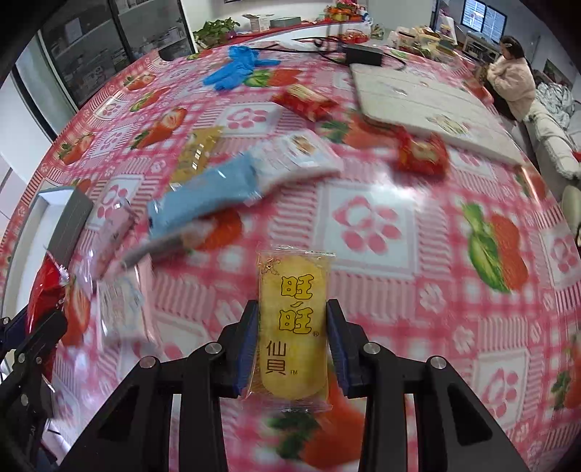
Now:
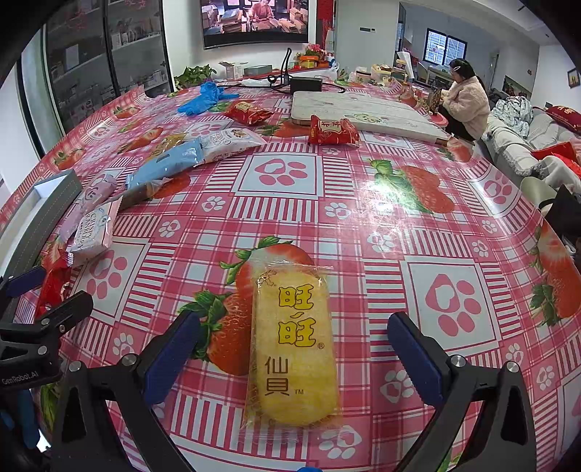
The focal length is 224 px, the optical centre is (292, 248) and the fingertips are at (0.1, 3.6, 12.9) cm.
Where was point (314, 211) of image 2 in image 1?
[411, 302]
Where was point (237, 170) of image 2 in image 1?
[310, 216]
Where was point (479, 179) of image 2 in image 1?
[550, 232]
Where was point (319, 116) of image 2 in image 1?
[402, 122]
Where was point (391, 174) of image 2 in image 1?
[483, 232]
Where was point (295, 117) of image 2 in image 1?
[368, 113]
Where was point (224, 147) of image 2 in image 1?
[287, 174]
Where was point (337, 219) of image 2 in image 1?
[432, 314]
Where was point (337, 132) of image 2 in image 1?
[433, 162]
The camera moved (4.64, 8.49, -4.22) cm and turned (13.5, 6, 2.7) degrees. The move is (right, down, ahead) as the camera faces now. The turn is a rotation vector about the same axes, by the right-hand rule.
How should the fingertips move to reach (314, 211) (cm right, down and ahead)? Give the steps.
Same point in image 1: (411, 302)
Lens distortion: significant, but it mostly cancels in the depth
Without the rotation = (411, 302) rotated by (-13.5, -6, -2.7) degrees = (395, 352)
Disparity in y = 352 − 211 = 141 px
Pixels from centre = 352 − 248 = 104 px
Depth = (focal length × move down − pixels from centre × move ahead) / disparity = (224 × 8.49 − 104 × (-4.22)) / 141 = (1901.76 − (-438.88)) / 141 = 2340.64 / 141 = 16.6 cm
Right of the camera = (x − centre x) × depth / focal length = (314 − 292) × 16.6 / 224 = 1.6 cm
Down from the camera = (y − centre y) × depth / focal length = (211 − 248) × 16.6 / 224 = -2.7 cm
Offset = (right, down, depth) − fingertips = (1.6, -2.7, 16.6) − (0.1, 3.6, 12.9) = (1.5, -6.3, 3.7) cm
Between the fingers? no
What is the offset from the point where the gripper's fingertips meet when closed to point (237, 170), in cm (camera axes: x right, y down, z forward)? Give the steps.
Same point in image 1: (310, 216)
Lens distortion: small
Without the rotation = (310, 216) rotated by (-13.5, -6, -2.7) degrees = (286, 269)
Disparity in y = 269 − 170 = 99 px
Pixels from centre = 269 − 248 = 21 px
Depth = (focal length × move down − pixels from centre × move ahead) / disparity = (224 × 8.49 − 21 × (-4.22)) / 99 = (1901.76 − (-88.62)) / 99 = 1990.38 / 99 = 20.1 cm
Right of the camera ≈ -5.2 cm
Down from the camera ≈ -7.4 cm
Offset = (right, down, depth) − fingertips = (-5.2, -7.4, 20.1) − (0.1, 3.6, 12.9) = (-5.3, -11.0, 7.2) cm
Between the fingers? no
